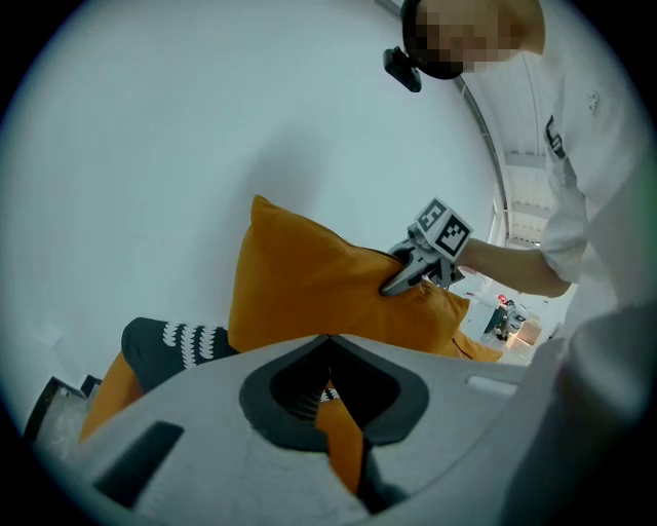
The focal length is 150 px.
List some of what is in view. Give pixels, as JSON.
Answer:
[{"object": "orange cushion", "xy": [309, 289]}]

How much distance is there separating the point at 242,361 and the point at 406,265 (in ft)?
0.922

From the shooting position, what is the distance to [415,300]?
30.3 centimetres

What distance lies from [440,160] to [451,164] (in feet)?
0.578

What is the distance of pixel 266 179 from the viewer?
42.3cm

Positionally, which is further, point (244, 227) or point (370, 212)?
point (370, 212)

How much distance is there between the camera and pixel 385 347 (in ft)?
0.282

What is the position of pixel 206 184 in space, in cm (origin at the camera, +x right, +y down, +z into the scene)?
(-34.8, -21.8, 35.0)

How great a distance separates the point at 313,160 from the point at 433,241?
17.81 inches

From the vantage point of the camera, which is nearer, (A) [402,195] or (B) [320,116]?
(B) [320,116]

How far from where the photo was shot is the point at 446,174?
828mm

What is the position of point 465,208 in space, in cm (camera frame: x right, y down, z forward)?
(124.1, -47.4, 109.1)

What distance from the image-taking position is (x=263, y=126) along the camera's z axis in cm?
36.4

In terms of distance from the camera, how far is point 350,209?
0.583 m

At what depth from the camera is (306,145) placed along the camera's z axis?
17.33 inches

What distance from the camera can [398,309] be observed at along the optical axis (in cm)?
30.0

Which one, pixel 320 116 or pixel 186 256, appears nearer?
pixel 186 256

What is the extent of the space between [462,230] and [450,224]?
2.8 centimetres
